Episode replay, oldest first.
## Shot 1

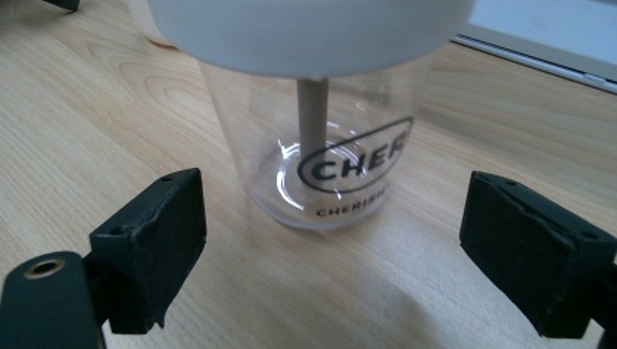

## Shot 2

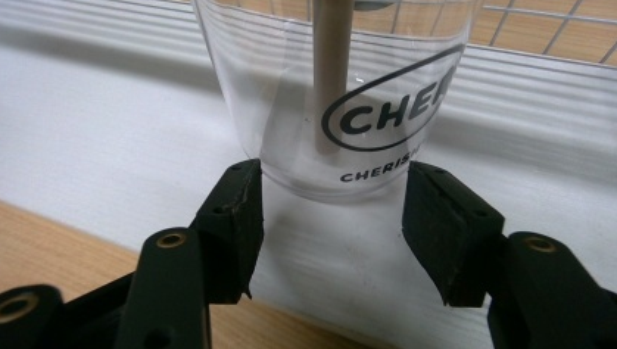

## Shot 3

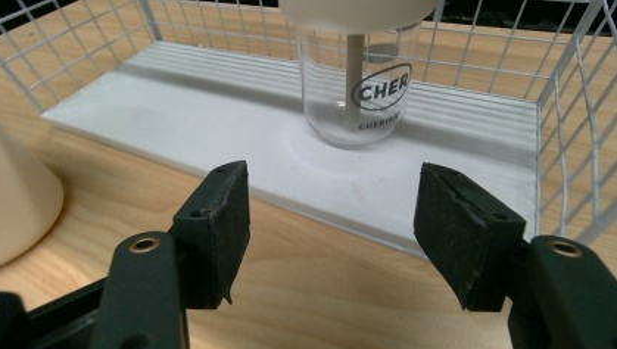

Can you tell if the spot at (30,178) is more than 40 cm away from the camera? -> no
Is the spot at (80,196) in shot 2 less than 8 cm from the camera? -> no
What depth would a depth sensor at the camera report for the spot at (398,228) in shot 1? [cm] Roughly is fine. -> around 14 cm
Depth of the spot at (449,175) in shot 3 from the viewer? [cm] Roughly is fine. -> around 9 cm
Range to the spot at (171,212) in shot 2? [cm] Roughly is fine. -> around 11 cm
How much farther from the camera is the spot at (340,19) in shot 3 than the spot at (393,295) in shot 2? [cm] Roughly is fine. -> 5 cm
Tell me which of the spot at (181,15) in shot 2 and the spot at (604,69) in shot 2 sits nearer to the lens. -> the spot at (604,69) in shot 2
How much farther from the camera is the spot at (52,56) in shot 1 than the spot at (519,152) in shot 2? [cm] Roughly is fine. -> 11 cm
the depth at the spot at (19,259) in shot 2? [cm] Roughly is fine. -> around 13 cm
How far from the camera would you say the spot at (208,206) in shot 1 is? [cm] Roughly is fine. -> around 15 cm
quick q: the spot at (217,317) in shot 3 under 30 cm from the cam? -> yes
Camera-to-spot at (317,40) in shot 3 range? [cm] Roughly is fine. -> around 17 cm
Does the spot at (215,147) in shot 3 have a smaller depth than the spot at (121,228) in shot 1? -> no
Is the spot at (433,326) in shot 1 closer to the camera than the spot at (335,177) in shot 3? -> yes
